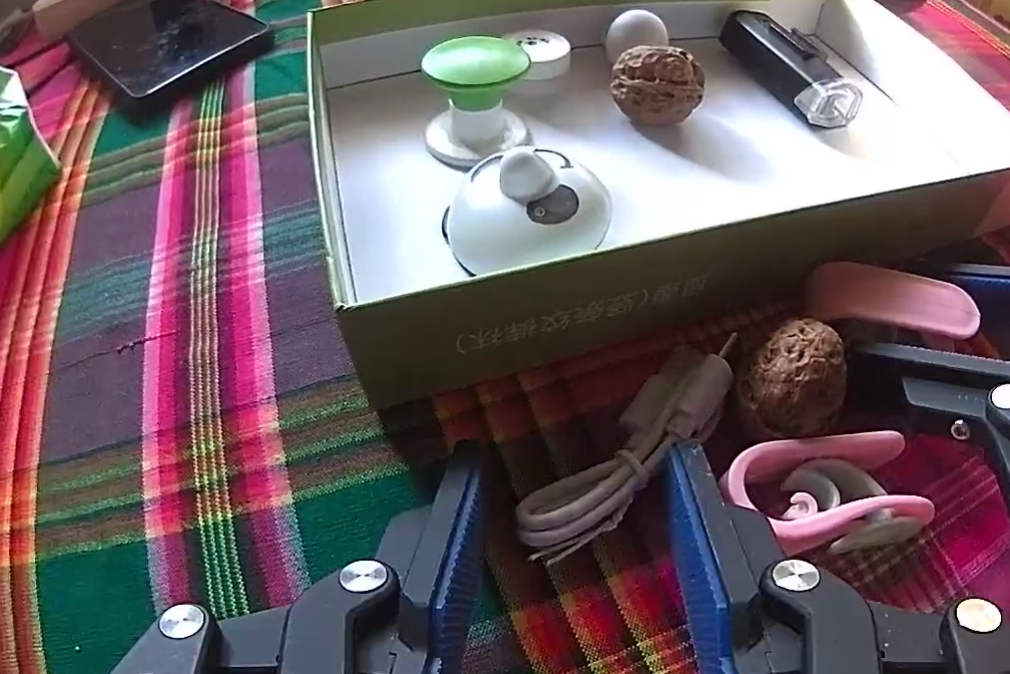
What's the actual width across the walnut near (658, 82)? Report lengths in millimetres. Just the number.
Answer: 32
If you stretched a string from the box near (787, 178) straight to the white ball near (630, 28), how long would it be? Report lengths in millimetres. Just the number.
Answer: 82
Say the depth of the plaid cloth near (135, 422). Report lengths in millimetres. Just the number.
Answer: 125
